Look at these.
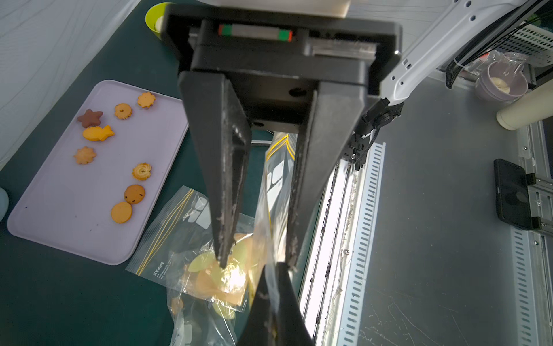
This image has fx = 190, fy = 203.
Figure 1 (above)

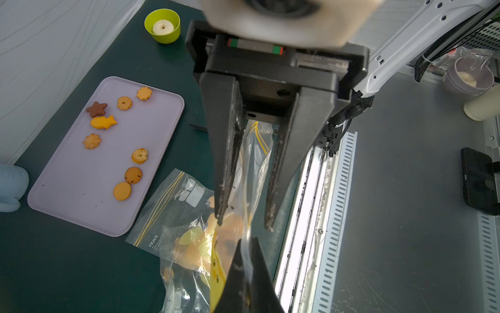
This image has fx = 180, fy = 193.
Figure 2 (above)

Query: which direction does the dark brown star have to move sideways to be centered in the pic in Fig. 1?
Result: right
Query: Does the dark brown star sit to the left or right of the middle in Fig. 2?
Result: left
